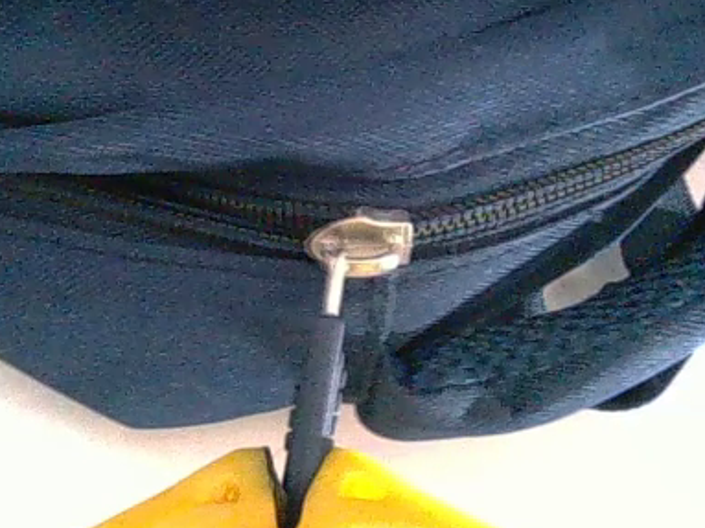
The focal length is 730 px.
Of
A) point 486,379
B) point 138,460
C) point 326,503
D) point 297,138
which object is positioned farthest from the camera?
point 138,460

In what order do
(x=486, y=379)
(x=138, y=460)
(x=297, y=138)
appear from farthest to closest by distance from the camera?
(x=138, y=460) > (x=486, y=379) > (x=297, y=138)

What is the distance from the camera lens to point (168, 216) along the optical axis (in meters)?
0.119

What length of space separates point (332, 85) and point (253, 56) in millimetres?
13

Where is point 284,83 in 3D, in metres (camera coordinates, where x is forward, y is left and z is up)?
(0.108, 0.010, 0.027)

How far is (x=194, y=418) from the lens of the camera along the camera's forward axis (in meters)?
0.145

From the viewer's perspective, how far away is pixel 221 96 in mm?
107

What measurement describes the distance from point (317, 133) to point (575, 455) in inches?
4.56

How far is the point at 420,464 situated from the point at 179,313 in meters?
0.071

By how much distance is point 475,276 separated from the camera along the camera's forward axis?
4.93 inches

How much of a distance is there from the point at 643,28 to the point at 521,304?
50mm

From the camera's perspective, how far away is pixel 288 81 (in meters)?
0.109

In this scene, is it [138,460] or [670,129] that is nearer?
[670,129]

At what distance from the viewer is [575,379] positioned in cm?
12.9

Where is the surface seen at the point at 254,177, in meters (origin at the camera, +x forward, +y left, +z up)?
(0.112, 0.015, 0.014)

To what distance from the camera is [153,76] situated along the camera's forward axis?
0.107 meters

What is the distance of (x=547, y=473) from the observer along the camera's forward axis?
178mm

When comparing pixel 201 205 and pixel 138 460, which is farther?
pixel 138 460

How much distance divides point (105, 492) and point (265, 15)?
10.0 cm

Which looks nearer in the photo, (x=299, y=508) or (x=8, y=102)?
(x=299, y=508)

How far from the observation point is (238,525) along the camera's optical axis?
0.074 meters

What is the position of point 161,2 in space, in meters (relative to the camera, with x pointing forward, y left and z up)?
(0.108, 0.030, 0.041)
